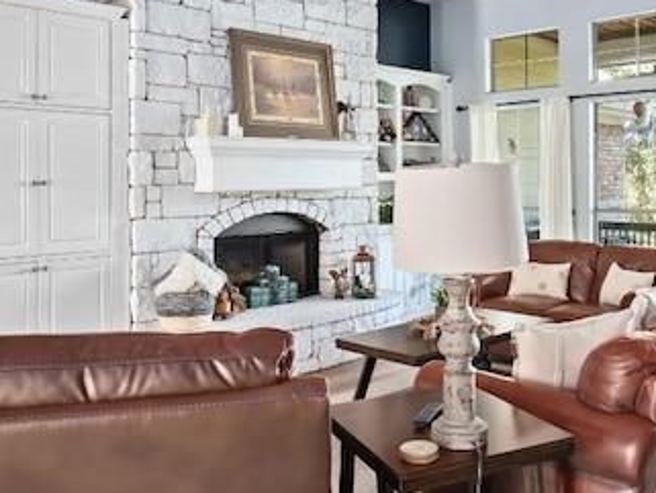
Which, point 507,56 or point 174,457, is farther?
point 507,56

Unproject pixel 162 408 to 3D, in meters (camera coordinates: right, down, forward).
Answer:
(-0.33, 0.32, 1.57)

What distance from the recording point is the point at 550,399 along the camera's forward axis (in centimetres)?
240

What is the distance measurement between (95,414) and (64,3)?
371cm

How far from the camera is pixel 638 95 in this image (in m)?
6.27

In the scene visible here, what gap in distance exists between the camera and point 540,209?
23.1ft

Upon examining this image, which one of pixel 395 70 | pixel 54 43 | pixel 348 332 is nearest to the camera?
pixel 54 43

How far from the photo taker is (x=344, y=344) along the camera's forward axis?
4288 millimetres

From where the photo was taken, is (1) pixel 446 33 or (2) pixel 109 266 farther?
(1) pixel 446 33

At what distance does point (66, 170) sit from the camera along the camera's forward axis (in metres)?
4.70

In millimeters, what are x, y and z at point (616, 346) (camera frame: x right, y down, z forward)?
(924, 321, 2273)

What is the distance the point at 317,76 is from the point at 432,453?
425cm

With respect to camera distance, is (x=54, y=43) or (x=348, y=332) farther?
(x=348, y=332)

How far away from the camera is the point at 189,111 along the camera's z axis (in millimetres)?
5111

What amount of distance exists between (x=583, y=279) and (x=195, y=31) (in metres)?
3.40

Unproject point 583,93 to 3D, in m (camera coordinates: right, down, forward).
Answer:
(2.44, -1.46, 6.63)

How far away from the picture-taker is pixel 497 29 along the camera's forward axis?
23.9 feet

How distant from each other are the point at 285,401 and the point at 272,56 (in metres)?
4.25

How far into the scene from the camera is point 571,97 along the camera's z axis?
22.1 ft

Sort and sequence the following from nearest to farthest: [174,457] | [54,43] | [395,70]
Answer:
1. [174,457]
2. [54,43]
3. [395,70]

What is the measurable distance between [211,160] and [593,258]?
2.99 m

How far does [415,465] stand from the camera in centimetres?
190

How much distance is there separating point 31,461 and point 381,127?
19.5 ft
